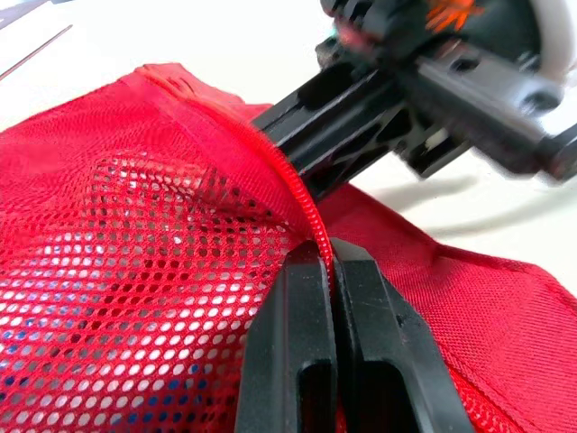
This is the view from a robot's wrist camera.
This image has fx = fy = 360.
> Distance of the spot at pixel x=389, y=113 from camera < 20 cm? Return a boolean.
true
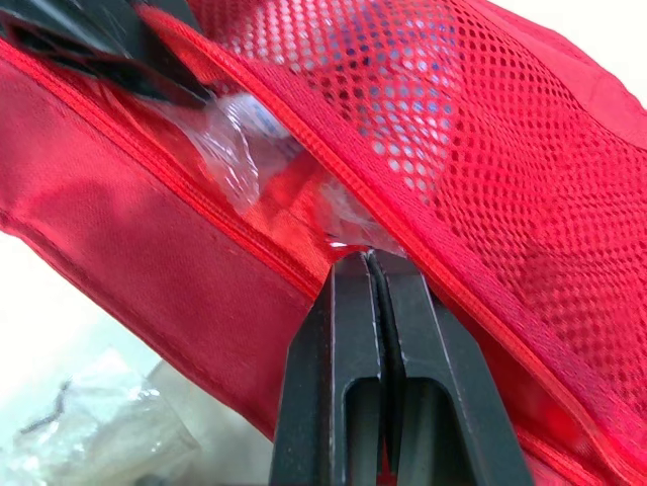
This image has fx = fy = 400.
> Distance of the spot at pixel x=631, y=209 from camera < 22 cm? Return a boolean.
true
